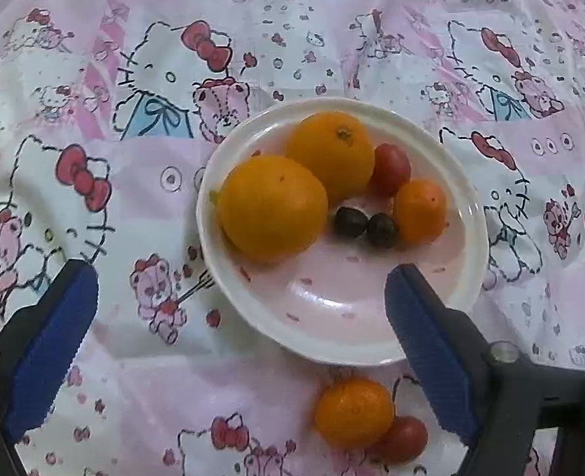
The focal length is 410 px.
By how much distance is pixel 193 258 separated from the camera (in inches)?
9.59

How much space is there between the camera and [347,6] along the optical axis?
35.4 centimetres

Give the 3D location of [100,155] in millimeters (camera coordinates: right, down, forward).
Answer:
(-129, -53, 251)

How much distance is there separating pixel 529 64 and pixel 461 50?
90 mm

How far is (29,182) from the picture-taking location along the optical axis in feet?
0.721

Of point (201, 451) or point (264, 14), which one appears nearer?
point (201, 451)

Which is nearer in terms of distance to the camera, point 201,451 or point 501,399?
point 501,399

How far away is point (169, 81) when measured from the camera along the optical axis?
0.286 metres

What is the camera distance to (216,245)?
24.0cm

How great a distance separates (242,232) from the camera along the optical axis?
232mm

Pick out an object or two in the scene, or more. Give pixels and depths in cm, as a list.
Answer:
- red tomato (401, 440): 21.5 cm
- pink cartoon-print cloth (118, 9): 30.9 cm
- white plate (471, 256): 26.6 cm
- small orange (353, 413): 20.9 cm

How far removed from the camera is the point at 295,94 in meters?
0.307

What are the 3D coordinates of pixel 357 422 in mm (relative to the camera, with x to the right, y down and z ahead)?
(37, 102, 208)

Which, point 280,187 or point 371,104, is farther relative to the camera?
point 371,104

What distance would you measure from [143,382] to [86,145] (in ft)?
0.516

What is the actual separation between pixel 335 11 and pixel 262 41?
9.1cm

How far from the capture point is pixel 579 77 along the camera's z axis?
36.2 cm

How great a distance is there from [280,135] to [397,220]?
104 millimetres
